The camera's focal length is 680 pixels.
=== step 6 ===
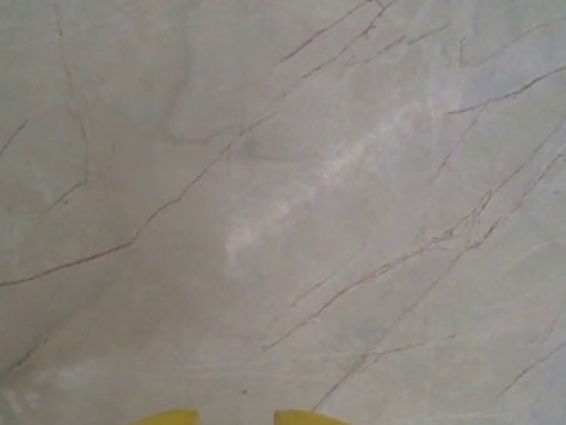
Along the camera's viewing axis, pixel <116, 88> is 9.3 cm out.
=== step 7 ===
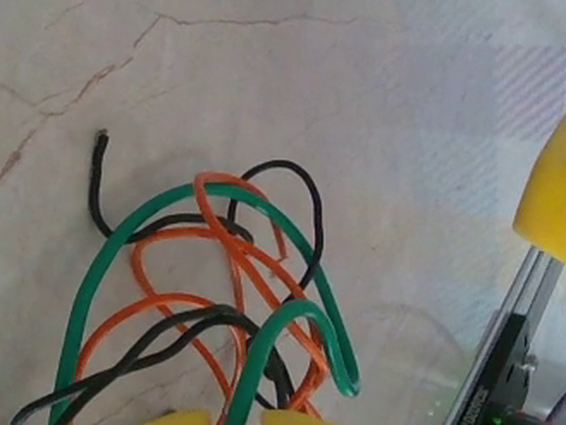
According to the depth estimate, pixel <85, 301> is 12.3 cm from the camera.
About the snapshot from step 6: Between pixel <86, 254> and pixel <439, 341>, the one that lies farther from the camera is pixel <439, 341>.
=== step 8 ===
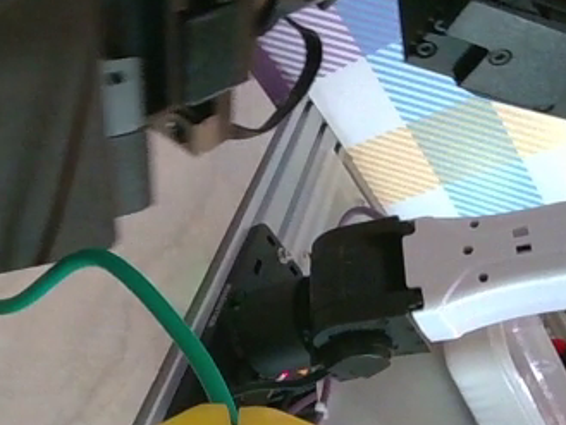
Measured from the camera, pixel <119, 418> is 38.7 cm away.
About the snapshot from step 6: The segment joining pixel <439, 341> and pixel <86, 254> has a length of 6.9 cm.
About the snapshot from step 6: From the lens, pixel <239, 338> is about 11.4 cm away.
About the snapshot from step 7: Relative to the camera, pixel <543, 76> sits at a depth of 43.4 cm.
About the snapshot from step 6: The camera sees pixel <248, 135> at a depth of 10.3 cm.
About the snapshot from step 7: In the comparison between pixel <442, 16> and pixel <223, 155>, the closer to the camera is pixel <223, 155>.
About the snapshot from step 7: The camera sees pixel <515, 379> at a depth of 43.8 cm.
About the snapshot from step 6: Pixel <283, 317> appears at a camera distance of 11.6 cm.
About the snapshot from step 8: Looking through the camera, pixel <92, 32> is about 10.0 cm away.
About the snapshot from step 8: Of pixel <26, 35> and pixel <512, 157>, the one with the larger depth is pixel <512, 157>.
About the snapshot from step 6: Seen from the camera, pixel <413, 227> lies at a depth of 12.0 cm.
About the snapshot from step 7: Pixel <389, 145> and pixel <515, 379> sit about 25.4 cm from each other.
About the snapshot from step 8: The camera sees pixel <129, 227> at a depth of 44.2 cm.
